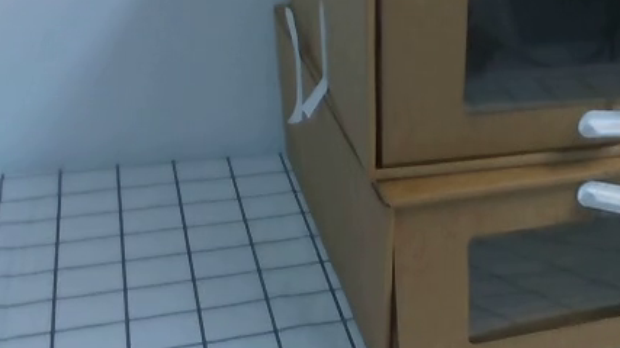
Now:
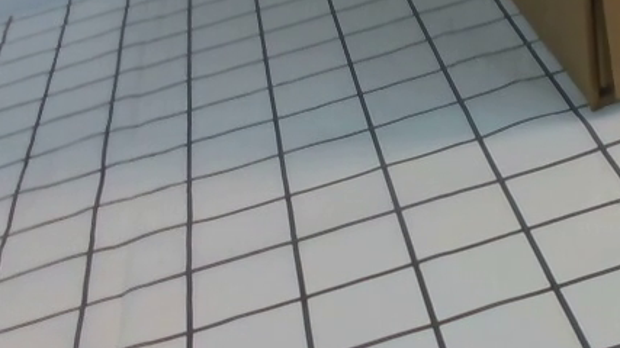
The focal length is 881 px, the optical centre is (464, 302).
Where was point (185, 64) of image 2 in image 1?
[51, 280]
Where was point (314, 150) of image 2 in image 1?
out of view
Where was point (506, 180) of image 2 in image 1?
out of view
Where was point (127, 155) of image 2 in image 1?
out of view
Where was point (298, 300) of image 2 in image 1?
out of view
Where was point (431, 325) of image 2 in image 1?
out of view
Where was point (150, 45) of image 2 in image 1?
[19, 251]
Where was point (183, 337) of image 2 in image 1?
out of view
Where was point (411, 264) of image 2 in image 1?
out of view
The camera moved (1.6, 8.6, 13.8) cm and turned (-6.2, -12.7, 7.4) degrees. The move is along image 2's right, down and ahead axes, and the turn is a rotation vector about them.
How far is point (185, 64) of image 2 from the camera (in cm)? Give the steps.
In image 1: (51, 280)
Lens distortion: small
With the camera's turn undone = (51, 280) rotated by (6.2, 12.7, -7.4) degrees = (263, 227)
Parallax in y = 227 - 64 = 163 px
Pixels from centre = 227 - 302 = -75 px
Depth = (focal length * move down - pixels from centre * move ahead) / parallax = (881 * 8.6 - (-75) * 13.8) / 163 = (7576.6 - (-1035)) / 163 = 8611.6 / 163 = 52.8 cm
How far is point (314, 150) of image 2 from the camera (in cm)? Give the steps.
In image 1: out of view, so can't triangulate
Estimated depth ~ 42.9 cm
